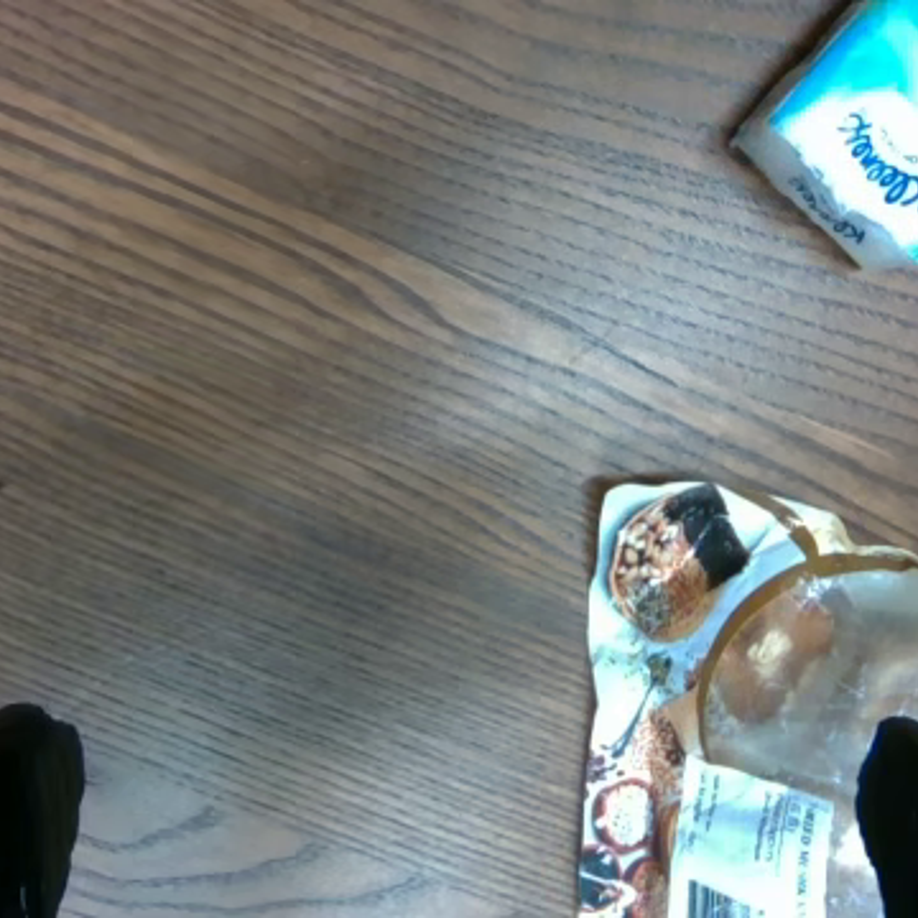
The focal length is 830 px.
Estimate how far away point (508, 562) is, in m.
0.23
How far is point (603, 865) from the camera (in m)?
0.24
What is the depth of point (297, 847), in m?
0.24
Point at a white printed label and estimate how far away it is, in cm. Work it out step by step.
Position in the image: (756, 827)
Edge pixels: (676, 837), (826, 846)
Apparent span = √((826 − 676)² + (846 − 837)²) = 150 px
Real span ≈ 3.9 cm
Distance from the camera = focal length × real span ÷ apparent span = 830 × 3.9 ÷ 150 = 21.6 cm
